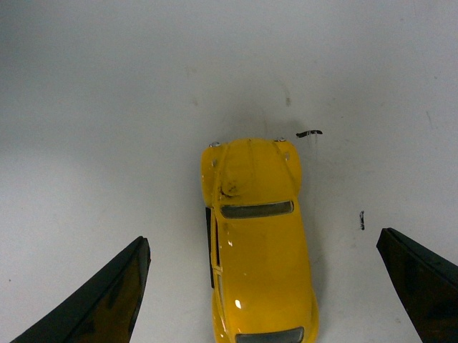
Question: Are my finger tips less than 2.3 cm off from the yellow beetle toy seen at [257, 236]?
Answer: Yes.

